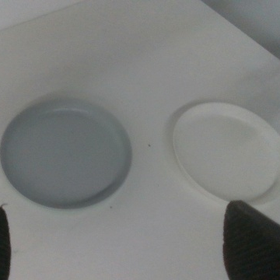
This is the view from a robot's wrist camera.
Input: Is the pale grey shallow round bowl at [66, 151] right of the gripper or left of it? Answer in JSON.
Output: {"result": "left"}
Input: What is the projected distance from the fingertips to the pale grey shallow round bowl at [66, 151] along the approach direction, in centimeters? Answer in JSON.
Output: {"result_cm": 39.1}
